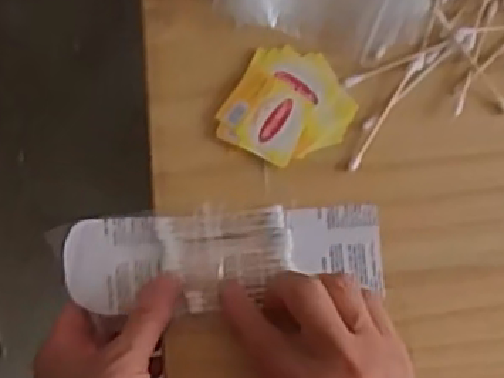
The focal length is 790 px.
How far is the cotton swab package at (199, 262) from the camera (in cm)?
44.0
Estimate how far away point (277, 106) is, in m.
0.445
